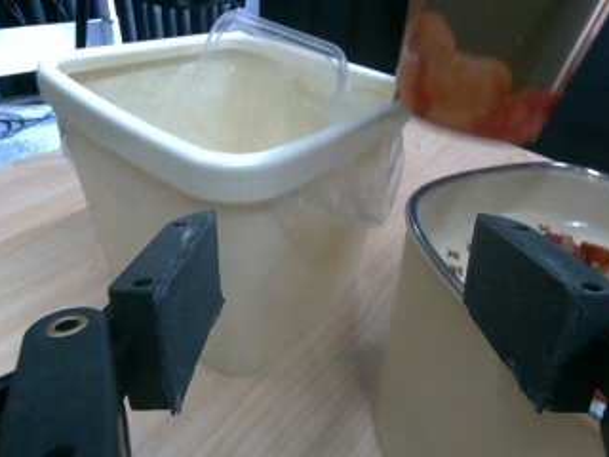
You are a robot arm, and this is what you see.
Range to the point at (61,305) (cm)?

27.9 centimetres

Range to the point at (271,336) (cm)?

24.4 centimetres

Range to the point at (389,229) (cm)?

37.7 centimetres

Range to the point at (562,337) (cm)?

6.9 centimetres

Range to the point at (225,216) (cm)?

17.2 centimetres

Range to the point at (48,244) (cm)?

32.6 centimetres

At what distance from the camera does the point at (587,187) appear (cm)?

21.4 centimetres

